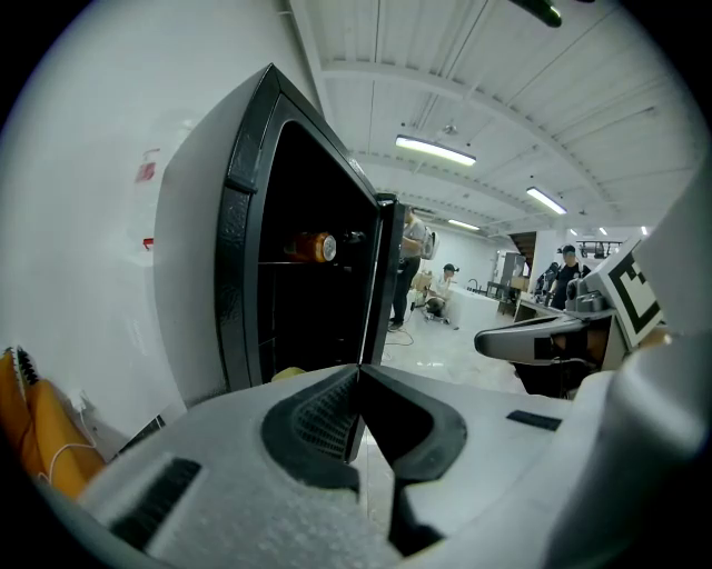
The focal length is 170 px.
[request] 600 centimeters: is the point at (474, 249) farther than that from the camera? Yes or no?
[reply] no
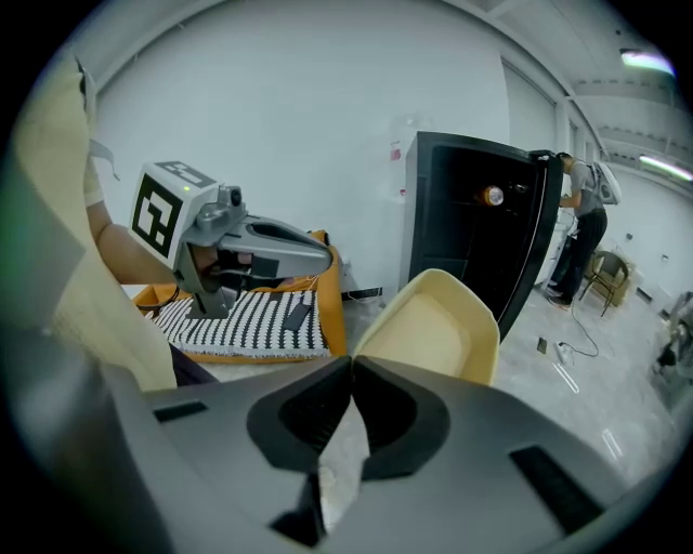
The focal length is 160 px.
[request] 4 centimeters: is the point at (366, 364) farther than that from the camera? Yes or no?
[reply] yes
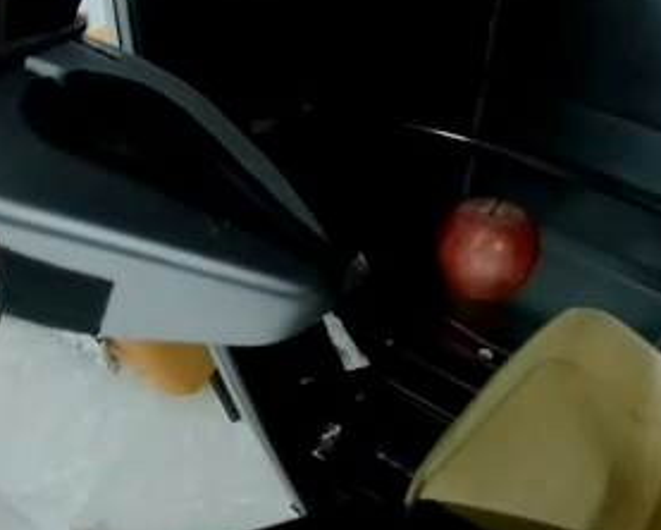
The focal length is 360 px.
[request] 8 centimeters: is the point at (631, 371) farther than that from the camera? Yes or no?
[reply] yes
